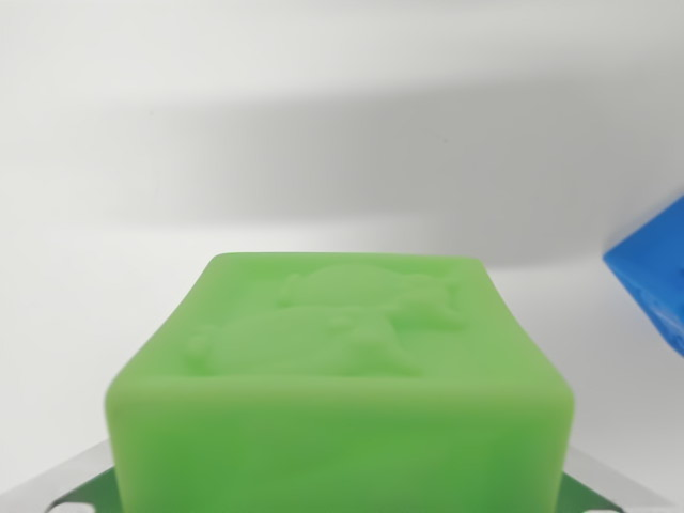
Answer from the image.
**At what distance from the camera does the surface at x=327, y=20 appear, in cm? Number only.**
19.4

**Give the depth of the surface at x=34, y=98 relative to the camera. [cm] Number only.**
20.2

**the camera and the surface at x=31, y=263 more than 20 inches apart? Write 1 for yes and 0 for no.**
0

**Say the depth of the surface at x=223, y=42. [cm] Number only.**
19.7

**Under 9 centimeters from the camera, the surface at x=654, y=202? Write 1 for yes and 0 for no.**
0

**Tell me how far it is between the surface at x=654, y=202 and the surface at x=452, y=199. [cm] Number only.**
7.9

